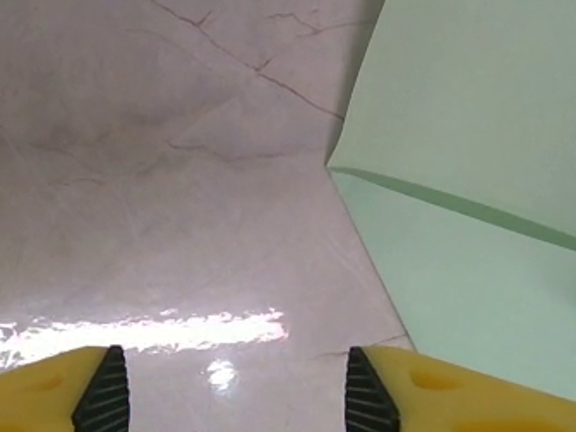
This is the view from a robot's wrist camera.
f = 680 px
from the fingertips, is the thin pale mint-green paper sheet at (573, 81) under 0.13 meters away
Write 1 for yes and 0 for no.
1

